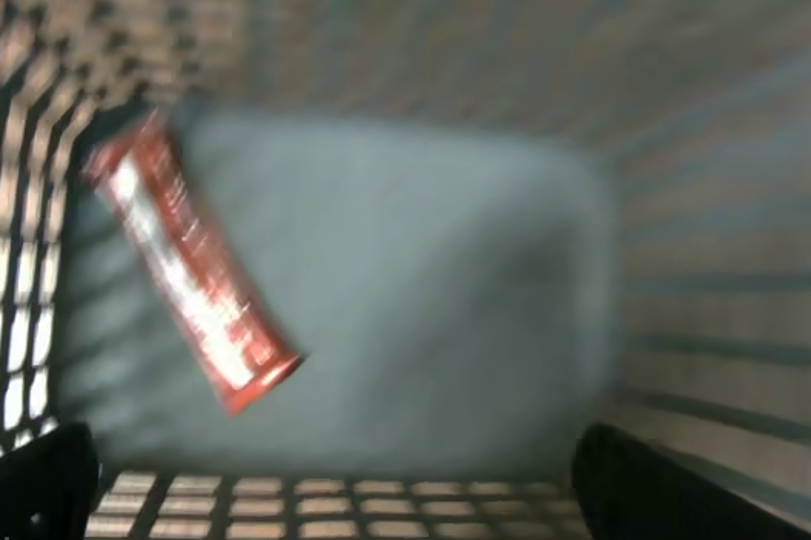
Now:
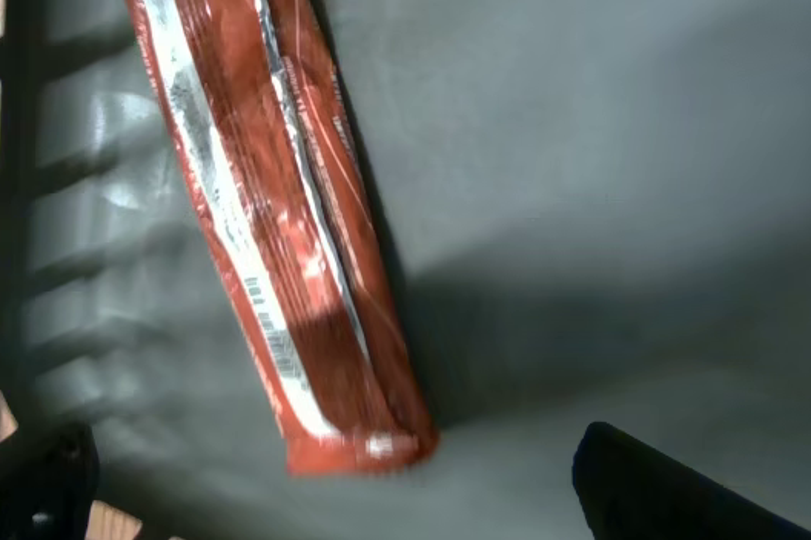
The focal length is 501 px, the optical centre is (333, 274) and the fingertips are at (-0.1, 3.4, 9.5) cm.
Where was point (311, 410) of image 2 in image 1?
[234, 372]
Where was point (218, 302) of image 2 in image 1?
[177, 341]
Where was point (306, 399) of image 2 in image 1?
[233, 364]
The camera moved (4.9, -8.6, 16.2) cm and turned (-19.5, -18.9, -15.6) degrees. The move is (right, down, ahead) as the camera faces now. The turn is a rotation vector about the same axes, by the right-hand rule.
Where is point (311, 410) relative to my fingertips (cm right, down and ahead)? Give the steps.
Same point in image 1: (234, 372)
Lens distortion: small
Corrected for the turn = (234, 372) rotated by (19.5, 18.9, 15.6) degrees = (402, 193)
Parallax in y = 193 − 410 = -217 px
Pixels from centre = 193 − 274 = -81 px
Depth = (focal length × move down − pixels from centre × move ahead) ÷ parallax = (501 × (-8.6) − (-81) × 16.2) ÷ (-217) = (-4308.6 − (-1312.2)) ÷ (-217) = -2996.4 ÷ (-217) = 13.8 cm
Right of the camera = (x − centre x) × depth ÷ focal length = (311 − 333) × 13.8 ÷ 501 = -0.6 cm
Down from the camera = (y − centre y) × depth ÷ focal length = (410 − 274) × 13.8 ÷ 501 = 3.7 cm
From the fingertips = (right, down, depth) − fingertips = (-0.6, 3.7, 13.8) − (-0.1, 3.4, 9.5) = (-0.5, 0.3, 4.3) cm
Is that point where the fingertips would close? no
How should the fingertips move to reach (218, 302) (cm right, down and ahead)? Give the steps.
Same point in image 1: (177, 341)
Lens distortion: small
Corrected for the turn = (177, 341) rotated by (19.5, 18.9, 15.6) degrees = (356, 149)
Parallax in y = 149 − 302 = -153 px
Pixels from centre = 149 − 274 = -125 px
Depth = (focal length × move down − pixels from centre × move ahead) ÷ parallax = (501 × (-8.6) − (-125) × 16.2) ÷ (-153) = (-4308.6 − (-2025)) ÷ (-153) = -2283.6 ÷ (-153) = 14.9 cm
Right of the camera = (x − centre x) × depth ÷ focal length = (218 − 333) × 14.9 ÷ 501 = -3.4 cm
Down from the camera = (y − centre y) × depth ÷ focal length = (302 − 274) × 14.9 ÷ 501 = 0.8 cm
From the fingertips = (right, down, depth) − fingertips = (-3.4, 0.8, 14.9) − (-0.1, 3.4, 9.5) = (-3.3, -2.6, 5.4) cm
Is that point where the fingertips would close? no
